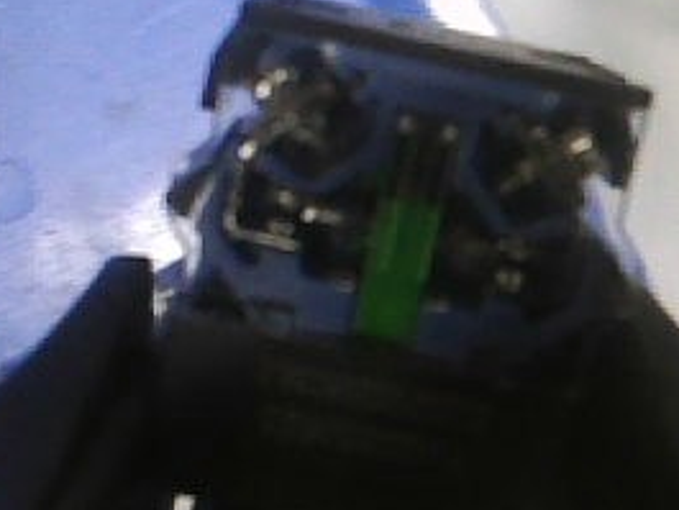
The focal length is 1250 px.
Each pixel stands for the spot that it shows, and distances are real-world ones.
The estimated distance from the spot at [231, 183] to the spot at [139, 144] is nine inches.
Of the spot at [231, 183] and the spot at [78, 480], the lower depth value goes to the spot at [78, 480].
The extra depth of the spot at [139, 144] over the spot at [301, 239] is nine inches.
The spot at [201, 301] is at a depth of four inches.
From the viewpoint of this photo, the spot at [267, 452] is four inches away.
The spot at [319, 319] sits four inches from the camera.
